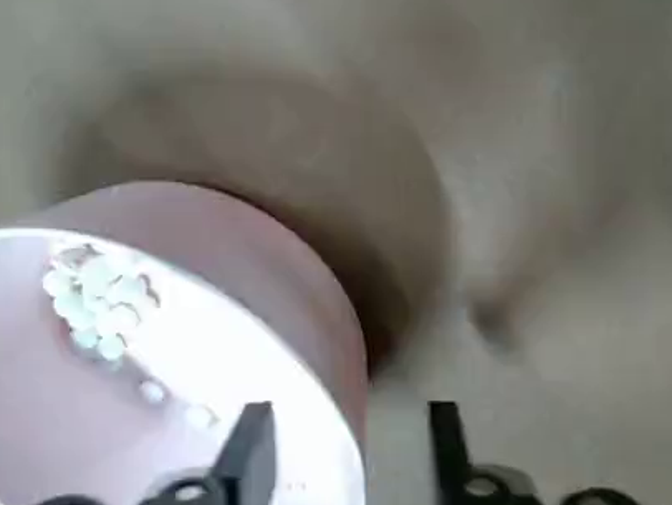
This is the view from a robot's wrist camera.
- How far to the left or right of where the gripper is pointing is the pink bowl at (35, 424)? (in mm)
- 93 millimetres to the left.
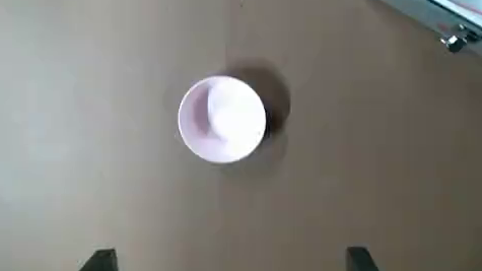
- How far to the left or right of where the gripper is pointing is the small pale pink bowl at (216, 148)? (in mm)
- 51 millimetres to the left.
